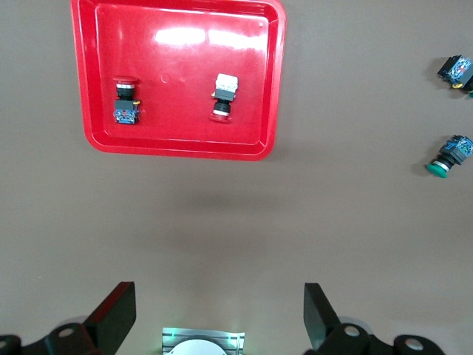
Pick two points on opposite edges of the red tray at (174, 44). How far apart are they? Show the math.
Actual size ≈ 33.1 cm
Edge pixels: (79, 80), (279, 80)
Size in the image = 279 - 79 = 200 px
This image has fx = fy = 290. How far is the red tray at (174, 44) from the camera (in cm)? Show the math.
Distance = focal length × actual size / size in the image = 290 × 33.1 / 200 = 48.0 cm
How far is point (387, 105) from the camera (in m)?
0.515
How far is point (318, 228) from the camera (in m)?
0.593
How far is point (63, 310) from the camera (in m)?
0.654
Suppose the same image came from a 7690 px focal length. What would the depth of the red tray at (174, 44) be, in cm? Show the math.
Distance = focal length × actual size / size in the image = 7690 × 33.1 / 200 = 1272.7 cm
